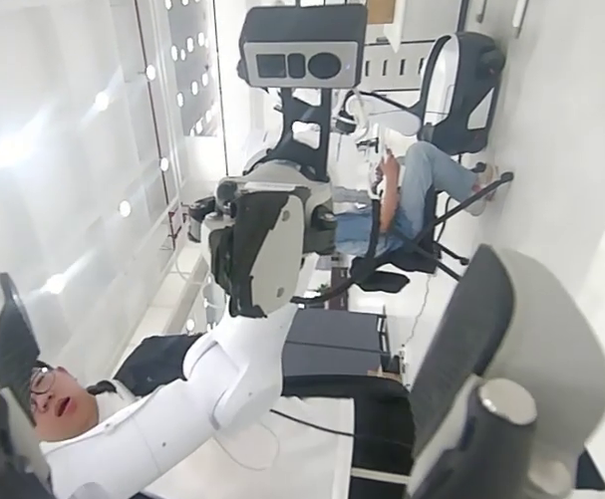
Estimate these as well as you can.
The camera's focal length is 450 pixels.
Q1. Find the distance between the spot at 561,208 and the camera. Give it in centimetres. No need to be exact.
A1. 199 cm

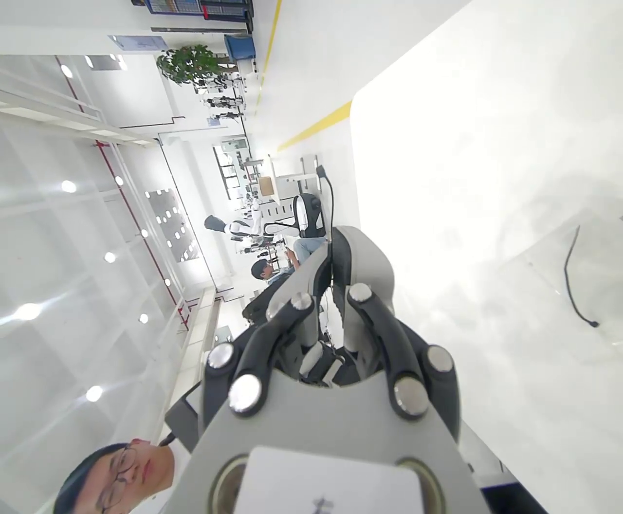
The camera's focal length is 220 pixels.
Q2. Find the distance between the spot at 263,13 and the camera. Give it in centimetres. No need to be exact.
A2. 326 cm

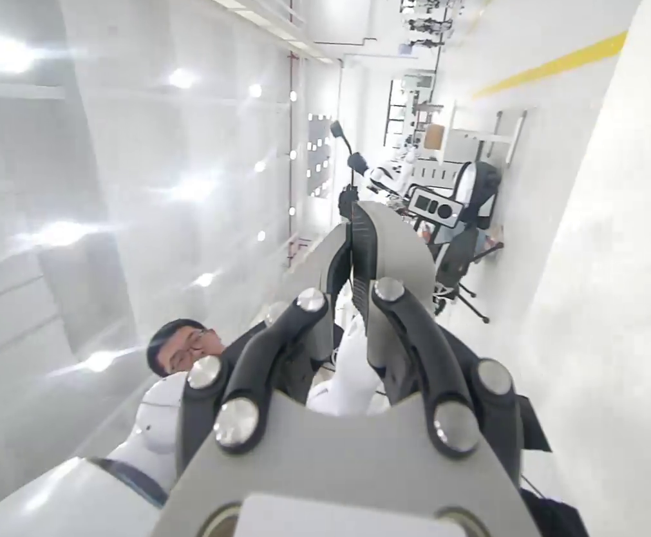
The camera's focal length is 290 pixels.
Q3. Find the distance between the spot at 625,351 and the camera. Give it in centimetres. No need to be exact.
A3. 29 cm

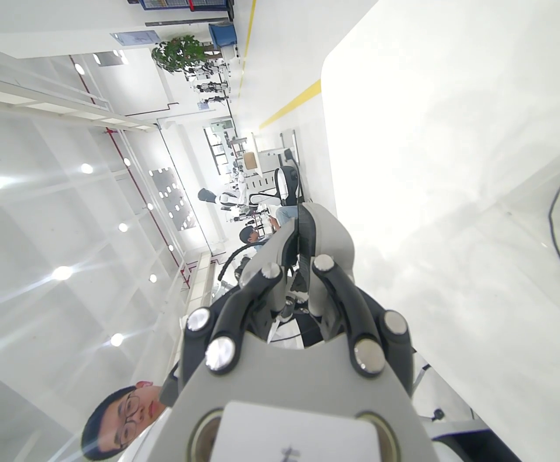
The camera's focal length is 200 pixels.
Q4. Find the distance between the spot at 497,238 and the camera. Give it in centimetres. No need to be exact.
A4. 21 cm

